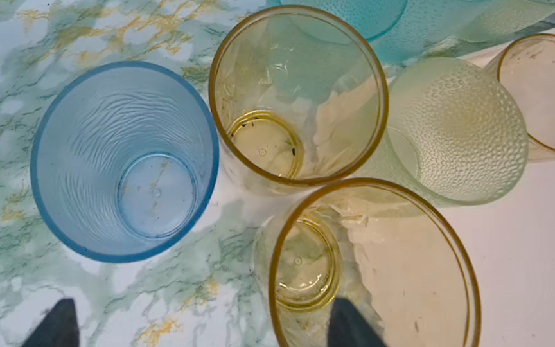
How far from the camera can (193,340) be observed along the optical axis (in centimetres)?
31.1

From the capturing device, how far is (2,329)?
11.42 inches

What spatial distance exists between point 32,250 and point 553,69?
37.7 centimetres

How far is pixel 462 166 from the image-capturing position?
0.252 m

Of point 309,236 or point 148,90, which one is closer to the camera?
point 148,90

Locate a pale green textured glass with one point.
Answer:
(458, 128)

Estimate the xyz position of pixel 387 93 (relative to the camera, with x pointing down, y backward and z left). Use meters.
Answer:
(-0.036, -0.206, -0.049)

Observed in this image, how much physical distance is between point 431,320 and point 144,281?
0.182m

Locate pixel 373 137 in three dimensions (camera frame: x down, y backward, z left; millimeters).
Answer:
(-17, -204, -41)

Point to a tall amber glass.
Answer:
[374,288]

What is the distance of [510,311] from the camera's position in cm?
34.9

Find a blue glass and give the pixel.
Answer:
(124,160)

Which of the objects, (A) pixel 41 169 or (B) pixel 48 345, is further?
(A) pixel 41 169

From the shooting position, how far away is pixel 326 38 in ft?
0.729

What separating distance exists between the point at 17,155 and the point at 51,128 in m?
0.152

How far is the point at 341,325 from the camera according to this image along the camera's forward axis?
0.315 feet

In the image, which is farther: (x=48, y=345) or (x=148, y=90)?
(x=148, y=90)

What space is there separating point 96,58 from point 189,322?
0.652ft

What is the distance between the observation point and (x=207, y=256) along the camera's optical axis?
0.322 meters

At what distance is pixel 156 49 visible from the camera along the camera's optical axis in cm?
33.8
